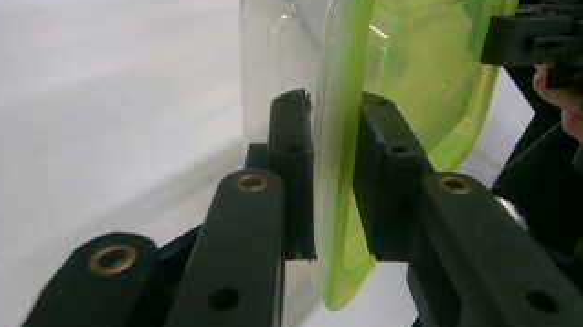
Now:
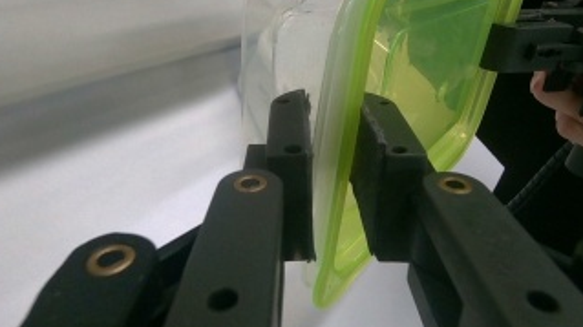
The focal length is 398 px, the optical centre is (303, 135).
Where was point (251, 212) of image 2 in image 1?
on the gripper
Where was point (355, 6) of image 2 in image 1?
moved
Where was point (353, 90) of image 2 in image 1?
moved
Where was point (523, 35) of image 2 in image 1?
moved
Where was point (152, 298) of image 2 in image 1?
on the gripper
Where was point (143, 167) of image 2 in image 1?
[164, 14]
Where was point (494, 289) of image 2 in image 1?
on the gripper
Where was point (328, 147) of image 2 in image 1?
moved
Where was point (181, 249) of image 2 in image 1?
on the gripper
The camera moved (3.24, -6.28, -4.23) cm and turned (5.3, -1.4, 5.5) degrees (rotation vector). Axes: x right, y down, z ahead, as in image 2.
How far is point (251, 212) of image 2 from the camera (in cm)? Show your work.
Match in image 1: it moves with the camera, so can't triangulate
Depth ≈ 6.8 cm
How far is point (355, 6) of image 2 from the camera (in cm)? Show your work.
Match in image 1: it moved, so can't triangulate
Depth ≈ 9.6 cm
